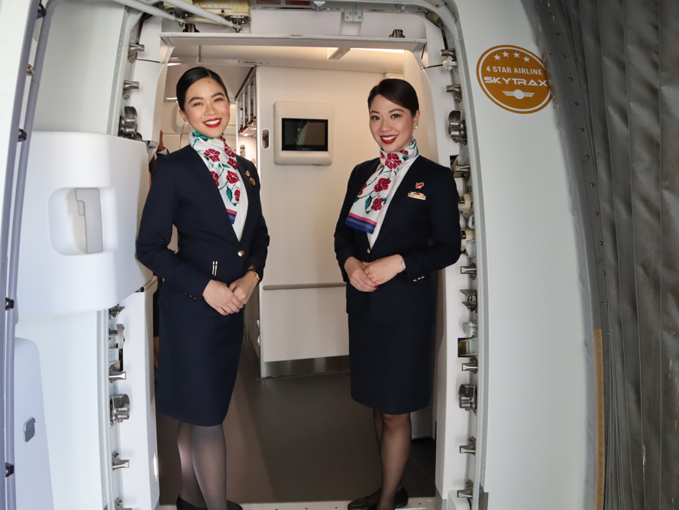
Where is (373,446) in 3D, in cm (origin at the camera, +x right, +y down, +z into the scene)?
(19, 109, 292)

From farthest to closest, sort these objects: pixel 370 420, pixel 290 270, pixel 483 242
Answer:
1. pixel 290 270
2. pixel 370 420
3. pixel 483 242

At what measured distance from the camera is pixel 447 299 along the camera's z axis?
214cm

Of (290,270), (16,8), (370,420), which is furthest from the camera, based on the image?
(290,270)

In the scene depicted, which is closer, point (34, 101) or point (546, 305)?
point (34, 101)

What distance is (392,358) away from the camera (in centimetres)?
209

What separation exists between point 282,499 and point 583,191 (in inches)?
74.1

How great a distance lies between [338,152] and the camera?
159 inches

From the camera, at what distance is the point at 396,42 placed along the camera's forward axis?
2201 mm

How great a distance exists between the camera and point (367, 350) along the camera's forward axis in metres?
2.16

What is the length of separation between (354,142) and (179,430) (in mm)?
2627

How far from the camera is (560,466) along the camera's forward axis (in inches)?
79.0

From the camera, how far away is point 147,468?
81.6 inches

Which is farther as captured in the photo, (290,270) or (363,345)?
(290,270)

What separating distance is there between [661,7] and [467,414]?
1.59m

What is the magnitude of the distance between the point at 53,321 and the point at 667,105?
2.09 metres

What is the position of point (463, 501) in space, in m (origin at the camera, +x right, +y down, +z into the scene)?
(0.52, 1.02, 2.13)

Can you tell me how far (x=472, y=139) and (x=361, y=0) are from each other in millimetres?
714

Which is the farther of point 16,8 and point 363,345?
point 363,345

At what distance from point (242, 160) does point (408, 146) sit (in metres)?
0.69

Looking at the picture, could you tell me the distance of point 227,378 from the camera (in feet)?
6.62

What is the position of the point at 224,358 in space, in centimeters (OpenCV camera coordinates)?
(-45, 40, 200)

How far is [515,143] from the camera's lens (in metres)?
1.96
